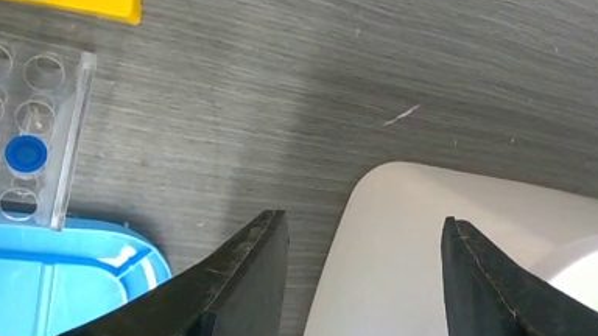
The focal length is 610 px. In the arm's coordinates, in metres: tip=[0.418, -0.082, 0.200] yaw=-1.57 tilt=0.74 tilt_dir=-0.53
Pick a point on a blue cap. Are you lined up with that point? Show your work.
Blue cap: at (25, 153)
Spot straight below the gripper: (215, 105)
Gap right in the image ~ -0.080 m
Gap up in the image ~ 0.001 m
Image right, in the arm's axes = (cos(yaw), sin(yaw)) = (cos(-1.57), sin(-1.57)) = (0.001, -1.000)
Image up, in the arm's axes = (-sin(yaw), cos(yaw)) = (1.000, 0.001)
Move = gap right * image right + gap up * image up = -0.080 * (0.001, -1.000) + 0.001 * (1.000, 0.001) = (0.001, 0.080) m
Target = tip + move = (0.418, -0.082) + (0.001, 0.080) = (0.419, -0.002) m
Length of the move = sqrt(0.001**2 + 0.080**2) = 0.080 m
Lined up (within 0.02 m)? 0.080 >= 0.02, so no
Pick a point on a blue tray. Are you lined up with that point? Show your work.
Blue tray: at (16, 285)
Spot straight below the gripper: (215, 105)
Gap right in the image ~ -0.099 m
Gap up in the image ~ -0.081 m
Image right, in the arm's axes = (cos(yaw), sin(yaw)) = (cos(-1.57), sin(-1.57)) = (0.001, -1.000)
Image up, in the arm's axes = (-sin(yaw), cos(yaw)) = (1.000, 0.001)
Move = gap right * image right + gap up * image up = -0.099 * (0.001, -1.000) + (-0.081) * (1.000, 0.001) = (-0.081, 0.099) m
Target = tip + move = (0.418, -0.082) + (-0.081, 0.099) = (0.337, 0.017) m
Length of the move = sqrt((-0.081)**2 + 0.099**2) = 0.128 m
Lined up (within 0.02 m)? 0.128 >= 0.02, so no
